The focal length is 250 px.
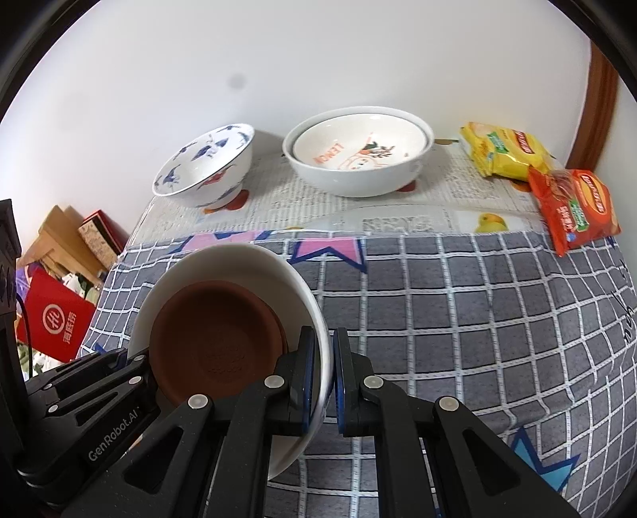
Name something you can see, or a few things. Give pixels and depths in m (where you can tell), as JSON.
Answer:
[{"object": "red bag", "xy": [56, 323]}, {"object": "brown dish", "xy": [215, 347], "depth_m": 0.119}]

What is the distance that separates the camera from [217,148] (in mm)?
371

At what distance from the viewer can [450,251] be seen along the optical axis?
231mm

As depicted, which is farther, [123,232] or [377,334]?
[123,232]

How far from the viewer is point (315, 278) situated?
0.247 metres

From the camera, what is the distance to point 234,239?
0.284m

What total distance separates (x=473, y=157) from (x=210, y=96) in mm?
443

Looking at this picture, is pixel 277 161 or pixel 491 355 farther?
pixel 277 161

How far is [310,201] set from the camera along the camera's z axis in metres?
0.314

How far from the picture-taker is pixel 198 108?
12.81 inches

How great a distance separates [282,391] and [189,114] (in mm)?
477

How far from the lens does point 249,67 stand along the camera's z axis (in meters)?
0.274

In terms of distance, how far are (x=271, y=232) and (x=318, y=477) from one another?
0.255 m

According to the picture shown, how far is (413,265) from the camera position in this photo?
0.232m

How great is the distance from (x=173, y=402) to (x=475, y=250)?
28.4 centimetres

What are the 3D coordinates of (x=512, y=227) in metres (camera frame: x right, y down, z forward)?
(0.226, -0.053, 0.228)

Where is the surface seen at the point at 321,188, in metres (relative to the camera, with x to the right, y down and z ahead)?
(-0.002, -0.098, 0.277)

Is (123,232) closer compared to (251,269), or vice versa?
(251,269)
